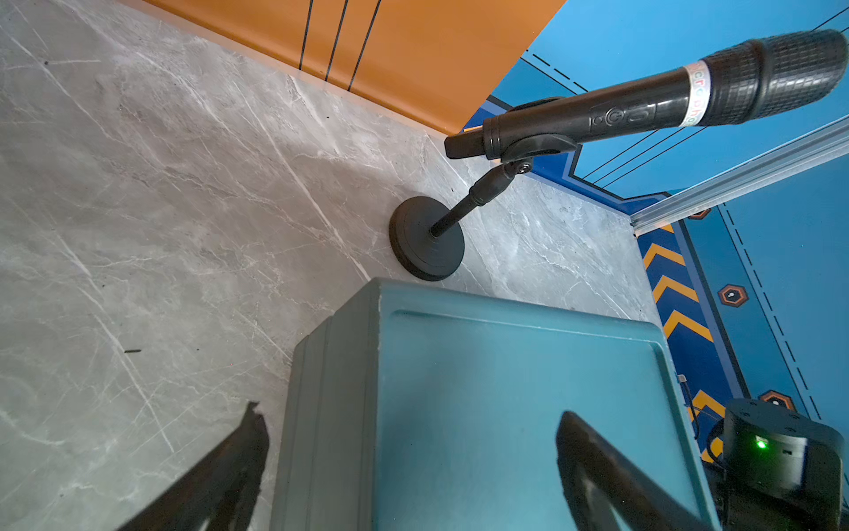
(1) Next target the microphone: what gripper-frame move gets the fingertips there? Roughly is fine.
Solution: Right by 20 centimeters, up by 10 centimeters and forward by 13 centimeters.
